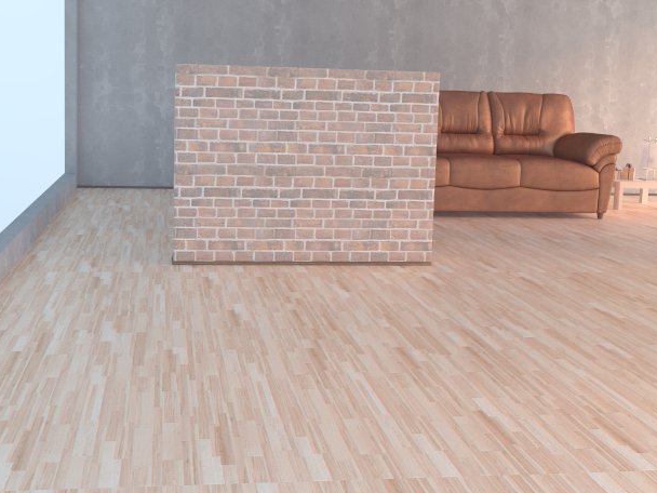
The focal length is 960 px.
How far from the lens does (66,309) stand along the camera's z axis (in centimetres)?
402

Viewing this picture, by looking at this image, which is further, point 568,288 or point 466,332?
point 568,288

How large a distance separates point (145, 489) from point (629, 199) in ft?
24.7

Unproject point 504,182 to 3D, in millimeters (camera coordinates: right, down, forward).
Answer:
(1333, -490, 7301)

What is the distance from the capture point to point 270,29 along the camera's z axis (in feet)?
28.0

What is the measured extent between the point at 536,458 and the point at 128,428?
3.67 feet

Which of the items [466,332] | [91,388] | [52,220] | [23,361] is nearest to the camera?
[91,388]

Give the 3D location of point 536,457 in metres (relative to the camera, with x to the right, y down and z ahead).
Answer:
(0.55, 0.56, 2.59)

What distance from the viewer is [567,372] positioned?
11.1 ft

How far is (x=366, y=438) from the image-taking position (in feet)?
8.81

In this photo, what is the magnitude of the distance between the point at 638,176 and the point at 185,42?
4243mm

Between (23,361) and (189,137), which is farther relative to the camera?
(189,137)

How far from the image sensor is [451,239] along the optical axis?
20.5 ft

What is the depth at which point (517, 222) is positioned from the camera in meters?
7.19

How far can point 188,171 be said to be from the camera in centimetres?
501

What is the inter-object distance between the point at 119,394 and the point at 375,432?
82 centimetres

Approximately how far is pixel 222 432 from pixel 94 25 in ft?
20.8

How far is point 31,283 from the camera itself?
4492mm

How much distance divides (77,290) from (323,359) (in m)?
1.50

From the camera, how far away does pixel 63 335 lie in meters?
3.62

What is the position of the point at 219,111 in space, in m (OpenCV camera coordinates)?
(-0.57, -0.70, 4.98)

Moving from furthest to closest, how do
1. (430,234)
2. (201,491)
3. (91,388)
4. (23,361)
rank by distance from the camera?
(430,234) → (23,361) → (91,388) → (201,491)

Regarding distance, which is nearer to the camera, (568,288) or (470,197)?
(568,288)
